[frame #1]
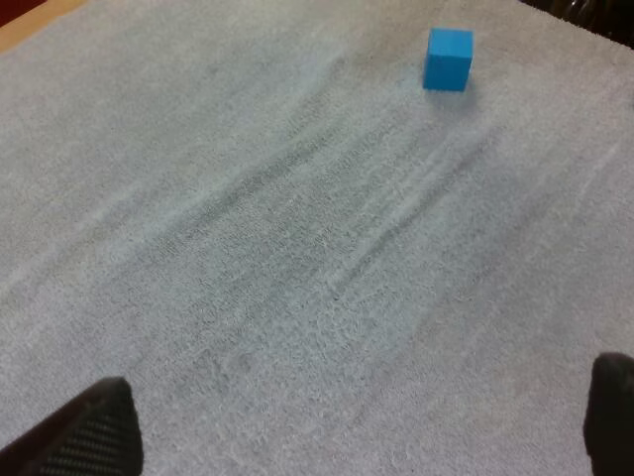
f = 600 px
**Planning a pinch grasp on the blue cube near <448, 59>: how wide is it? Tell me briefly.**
Best guess: 3.9cm.

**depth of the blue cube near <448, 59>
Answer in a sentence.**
I'd estimate 53.3cm.

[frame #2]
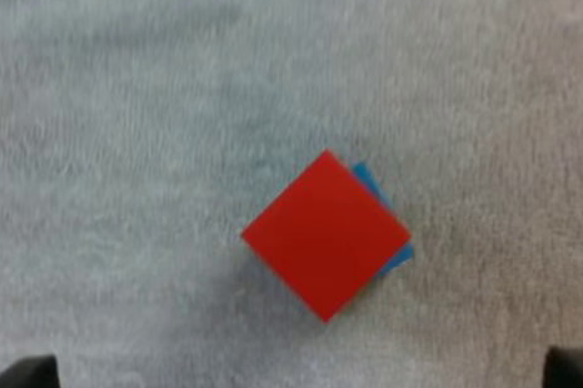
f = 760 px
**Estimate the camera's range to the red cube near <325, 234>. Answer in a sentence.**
It's roughly 23.9cm from the lens.

